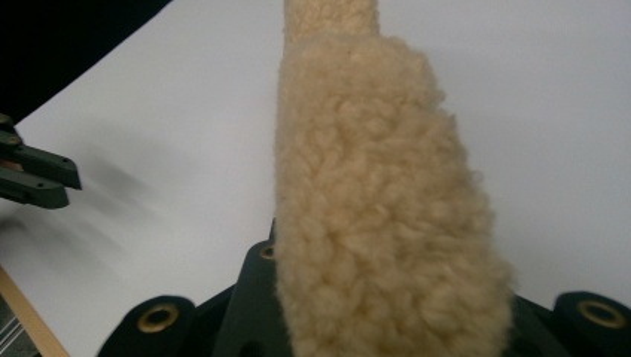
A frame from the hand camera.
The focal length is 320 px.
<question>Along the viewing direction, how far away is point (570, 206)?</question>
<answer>181 millimeters.</answer>
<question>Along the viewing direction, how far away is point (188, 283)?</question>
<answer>217 millimeters.</answer>
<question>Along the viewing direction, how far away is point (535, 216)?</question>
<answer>183 millimeters.</answer>
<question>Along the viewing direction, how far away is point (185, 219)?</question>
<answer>251 millimeters.</answer>
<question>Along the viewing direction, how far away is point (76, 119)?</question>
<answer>384 millimeters.</answer>
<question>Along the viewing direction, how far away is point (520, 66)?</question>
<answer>253 millimeters.</answer>
